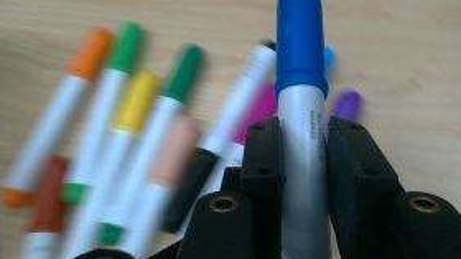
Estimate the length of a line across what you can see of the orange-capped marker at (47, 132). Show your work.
Physical size: about 13.2 cm
Edges: (10, 206), (101, 29)
Size in pixels = sqrt((101 - 10)^2 + (206 - 29)^2) = 199 px
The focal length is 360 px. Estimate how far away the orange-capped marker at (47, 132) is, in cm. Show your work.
Distance from the camera = focal length * physical size / size in pixels = 360 * 13.2 / 199 = 23.9 cm
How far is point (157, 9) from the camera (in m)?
0.29
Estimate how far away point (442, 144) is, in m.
0.20
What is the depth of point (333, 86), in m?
0.23
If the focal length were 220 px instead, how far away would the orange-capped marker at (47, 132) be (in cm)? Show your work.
Distance from the camera = focal length * physical size / size in pixels = 220 * 13.2 / 199 = 14.6 cm
